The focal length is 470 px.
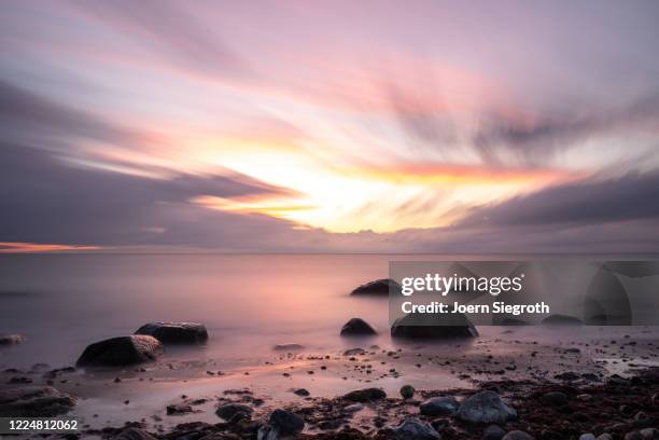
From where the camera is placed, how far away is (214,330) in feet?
91.2

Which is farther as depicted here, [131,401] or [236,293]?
[236,293]

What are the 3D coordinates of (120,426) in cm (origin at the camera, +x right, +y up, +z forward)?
(-470, -462, 1059)

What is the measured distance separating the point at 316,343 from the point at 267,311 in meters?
15.6

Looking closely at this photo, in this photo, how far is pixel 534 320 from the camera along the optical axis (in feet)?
93.2

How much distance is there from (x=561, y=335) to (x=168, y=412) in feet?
62.1

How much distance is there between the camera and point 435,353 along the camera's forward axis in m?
18.7

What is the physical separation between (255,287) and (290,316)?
29145 mm

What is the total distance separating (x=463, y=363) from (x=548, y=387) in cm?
413

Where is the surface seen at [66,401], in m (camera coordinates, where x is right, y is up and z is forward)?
(-6.65, -4.58, 11.94)

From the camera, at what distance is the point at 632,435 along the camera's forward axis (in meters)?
8.76

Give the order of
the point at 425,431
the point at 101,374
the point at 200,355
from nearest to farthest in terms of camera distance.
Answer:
the point at 425,431 → the point at 101,374 → the point at 200,355

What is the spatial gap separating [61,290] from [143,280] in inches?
694

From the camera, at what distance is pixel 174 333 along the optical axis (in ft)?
68.9

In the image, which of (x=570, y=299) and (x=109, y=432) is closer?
(x=109, y=432)

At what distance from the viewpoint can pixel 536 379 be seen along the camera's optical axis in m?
14.4

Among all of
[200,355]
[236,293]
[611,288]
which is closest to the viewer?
[200,355]

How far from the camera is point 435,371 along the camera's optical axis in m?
15.6

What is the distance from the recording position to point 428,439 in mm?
9117

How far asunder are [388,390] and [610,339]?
14.0 m

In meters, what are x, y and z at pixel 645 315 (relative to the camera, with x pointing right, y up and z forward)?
(20.96, -6.32, 31.33)

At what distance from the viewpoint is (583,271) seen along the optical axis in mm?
65438

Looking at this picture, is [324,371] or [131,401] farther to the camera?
[324,371]
